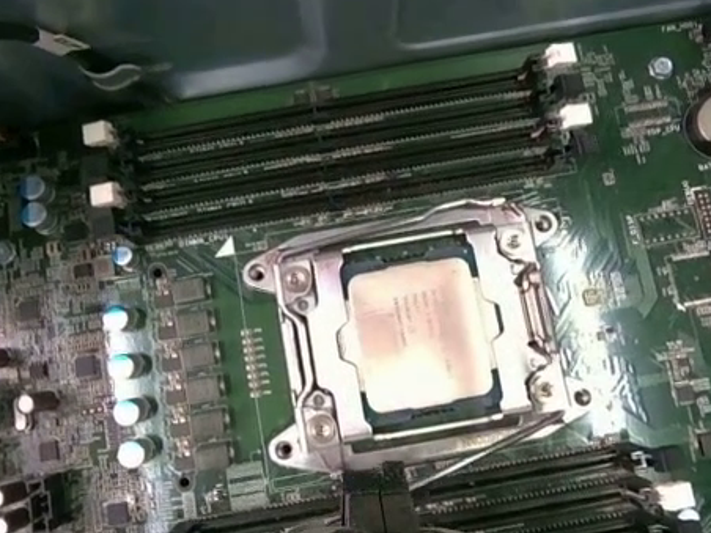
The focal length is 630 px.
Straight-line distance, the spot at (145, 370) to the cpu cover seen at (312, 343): 54 mm.
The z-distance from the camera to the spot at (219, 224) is 200 mm.
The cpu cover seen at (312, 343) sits 194 mm from the camera.
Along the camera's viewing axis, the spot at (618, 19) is 211 mm out.
